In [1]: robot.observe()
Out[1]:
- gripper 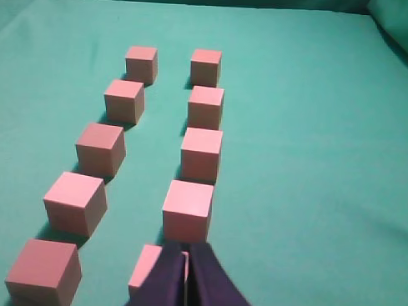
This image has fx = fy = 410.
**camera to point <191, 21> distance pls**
60.1 cm.

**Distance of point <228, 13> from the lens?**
63.5 cm.

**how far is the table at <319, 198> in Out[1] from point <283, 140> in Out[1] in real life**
7.6 cm.

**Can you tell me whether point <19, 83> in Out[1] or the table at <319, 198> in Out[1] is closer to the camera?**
The table at <319, 198> in Out[1].

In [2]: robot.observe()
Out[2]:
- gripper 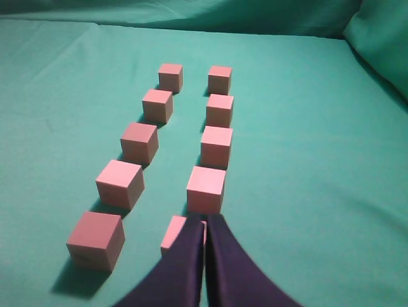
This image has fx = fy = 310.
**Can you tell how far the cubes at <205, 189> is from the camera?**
26.4 cm.

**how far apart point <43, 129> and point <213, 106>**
20.3 cm.

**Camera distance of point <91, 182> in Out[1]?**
28.1 cm.

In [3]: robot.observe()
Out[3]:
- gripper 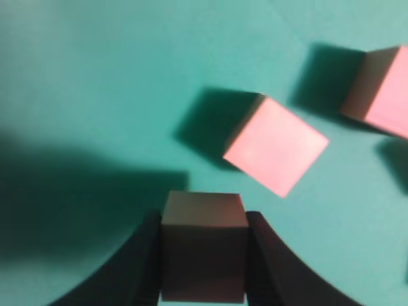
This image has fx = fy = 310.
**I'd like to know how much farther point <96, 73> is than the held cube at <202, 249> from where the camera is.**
5.1 cm.

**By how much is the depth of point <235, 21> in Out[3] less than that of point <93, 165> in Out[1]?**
18.0 cm.

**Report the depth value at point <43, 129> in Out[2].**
37.4 cm.

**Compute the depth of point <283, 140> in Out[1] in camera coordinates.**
38.3 cm.

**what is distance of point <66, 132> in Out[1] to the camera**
37.2 cm.

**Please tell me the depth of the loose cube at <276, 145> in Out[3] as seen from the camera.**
12.3 cm.

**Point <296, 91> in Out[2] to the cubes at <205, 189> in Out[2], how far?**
27.0 cm.

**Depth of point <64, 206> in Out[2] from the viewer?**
27.9 cm.

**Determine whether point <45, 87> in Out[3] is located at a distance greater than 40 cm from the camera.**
No.

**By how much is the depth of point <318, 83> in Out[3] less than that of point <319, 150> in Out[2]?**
21.3 cm.

